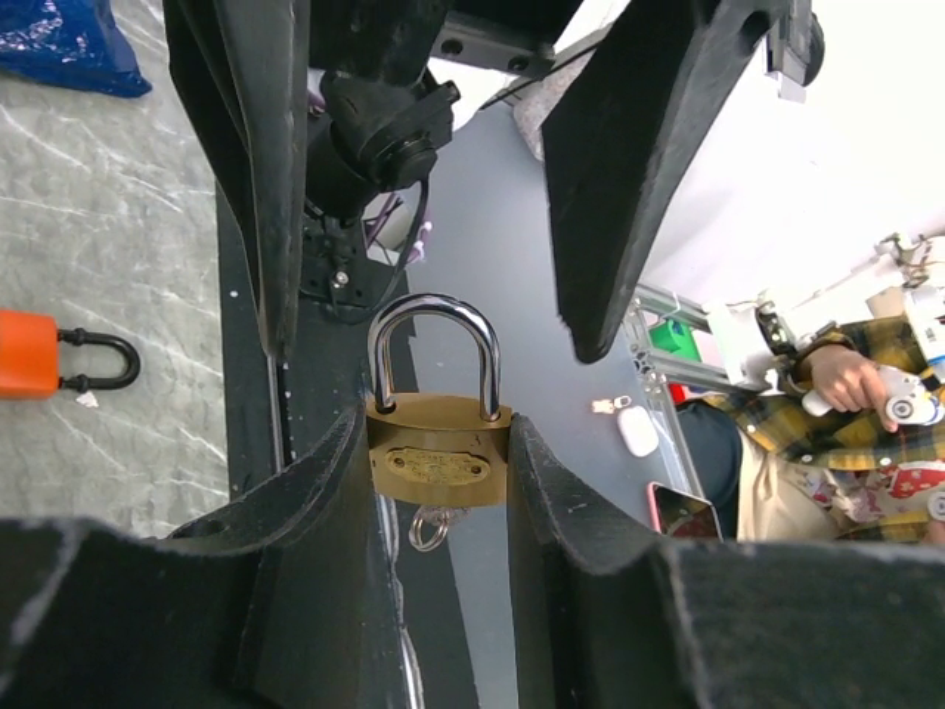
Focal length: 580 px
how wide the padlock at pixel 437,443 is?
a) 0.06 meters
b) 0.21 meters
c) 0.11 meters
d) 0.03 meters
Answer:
d
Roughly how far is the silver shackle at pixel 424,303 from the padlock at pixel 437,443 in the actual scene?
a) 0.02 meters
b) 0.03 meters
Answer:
b
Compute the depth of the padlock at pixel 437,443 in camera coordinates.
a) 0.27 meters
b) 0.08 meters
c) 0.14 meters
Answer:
c
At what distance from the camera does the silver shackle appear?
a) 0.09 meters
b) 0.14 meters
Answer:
b
